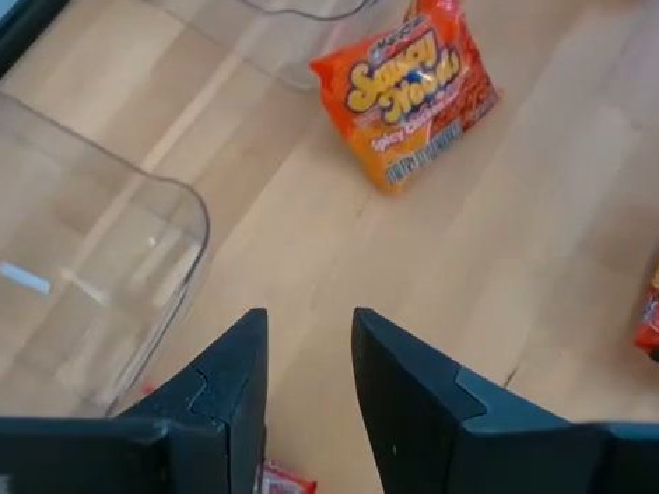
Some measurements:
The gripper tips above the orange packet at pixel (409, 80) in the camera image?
No.

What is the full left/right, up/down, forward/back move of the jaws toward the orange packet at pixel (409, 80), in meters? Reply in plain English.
The three-part move needed to put the fingertips on the orange packet at pixel (409, 80) is 0.092 m to the right, 0.057 m up and 0.247 m forward.

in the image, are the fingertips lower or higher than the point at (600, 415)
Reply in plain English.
In the image, the fingertips appear higher than the point at (600, 415).

